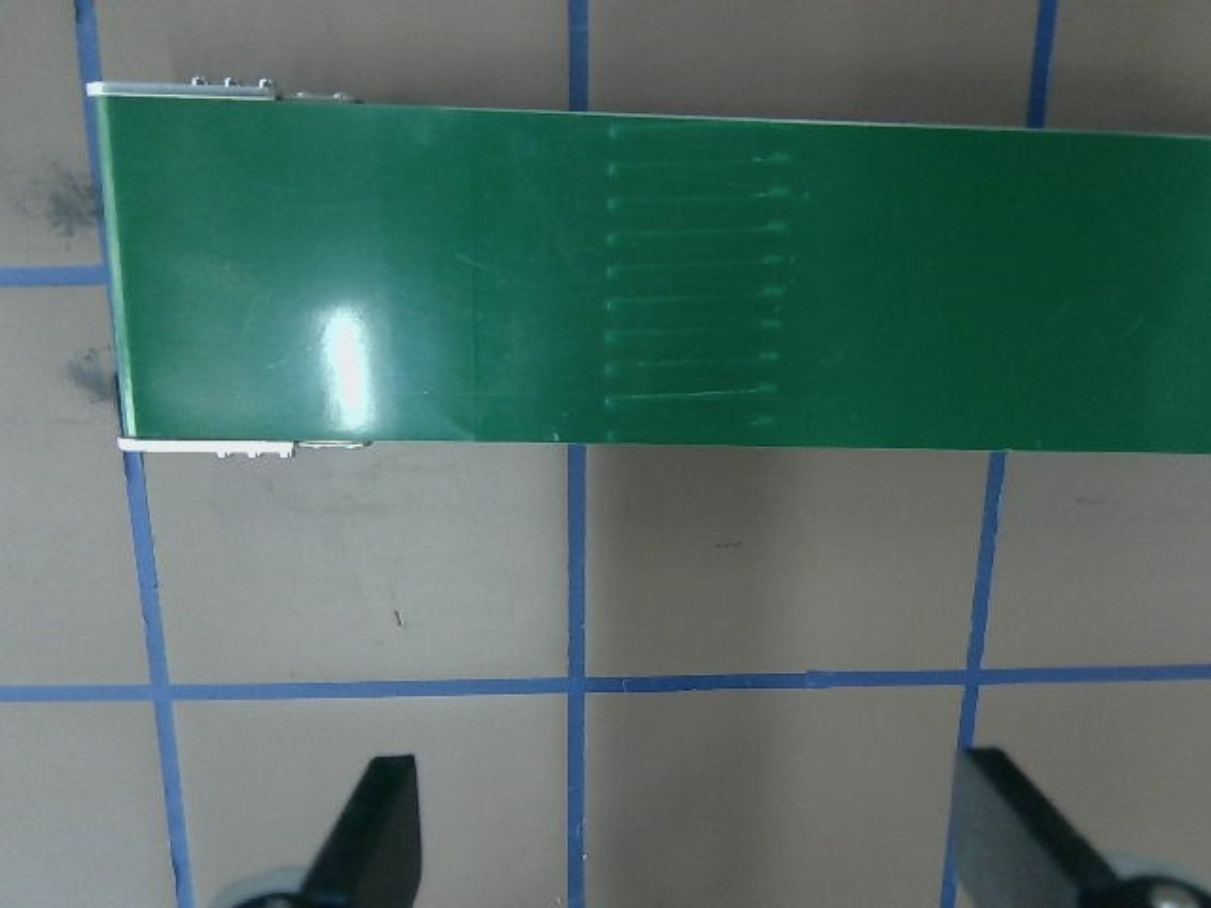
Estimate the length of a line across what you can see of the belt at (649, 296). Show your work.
True size ≈ 14.8 cm
Opposite edges: (648, 444), (652, 119)
Size in pixels = sqrt((652 - 648)^2 + (444 - 119)^2) = 325 px
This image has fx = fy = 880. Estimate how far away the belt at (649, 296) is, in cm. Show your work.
Distance = focal length * true size / size in pixels = 880 * 14.8 / 325 = 40.1 cm
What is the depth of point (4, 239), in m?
0.449
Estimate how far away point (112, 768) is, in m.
0.517
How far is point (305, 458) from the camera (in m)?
0.483
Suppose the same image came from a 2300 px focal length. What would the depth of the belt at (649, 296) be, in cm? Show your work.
Distance = focal length * true size / size in pixels = 2300 * 14.8 / 325 = 104.7 cm
